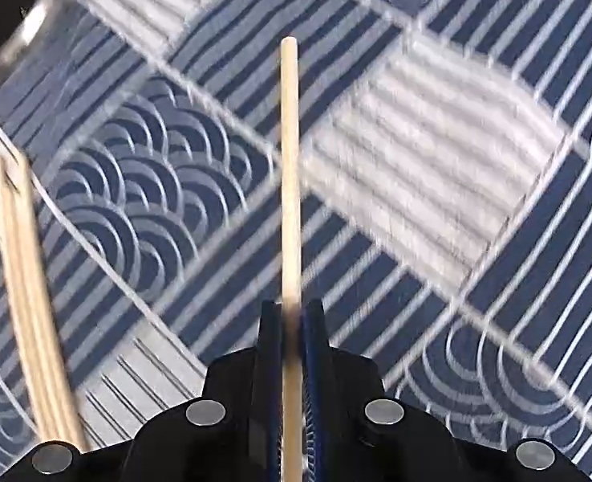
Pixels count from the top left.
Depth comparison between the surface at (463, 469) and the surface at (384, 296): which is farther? surface at (384, 296)
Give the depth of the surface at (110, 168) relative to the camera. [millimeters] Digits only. 187
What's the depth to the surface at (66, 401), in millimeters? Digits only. 171
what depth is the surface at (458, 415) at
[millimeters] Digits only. 150
